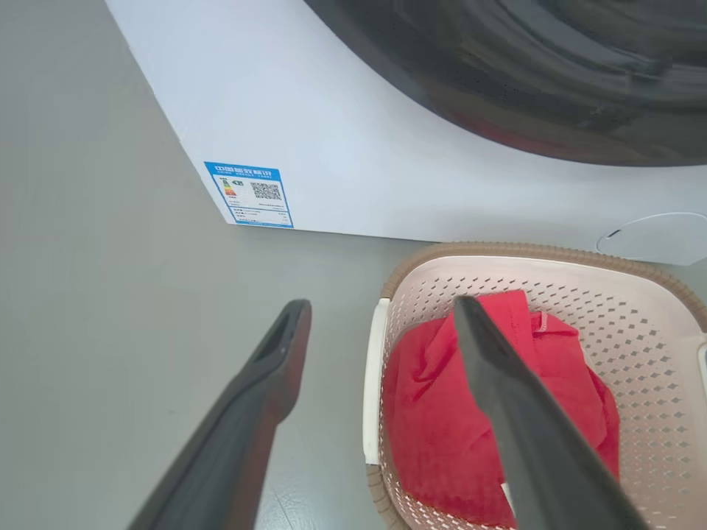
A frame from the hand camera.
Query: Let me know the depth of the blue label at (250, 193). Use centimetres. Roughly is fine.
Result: ~44 cm
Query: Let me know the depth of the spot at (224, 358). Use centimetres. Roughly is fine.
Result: ~46 cm
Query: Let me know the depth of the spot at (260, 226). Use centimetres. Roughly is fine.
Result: ~54 cm
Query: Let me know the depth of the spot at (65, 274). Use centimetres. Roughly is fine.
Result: ~50 cm
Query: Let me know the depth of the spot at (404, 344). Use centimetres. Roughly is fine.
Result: ~39 cm
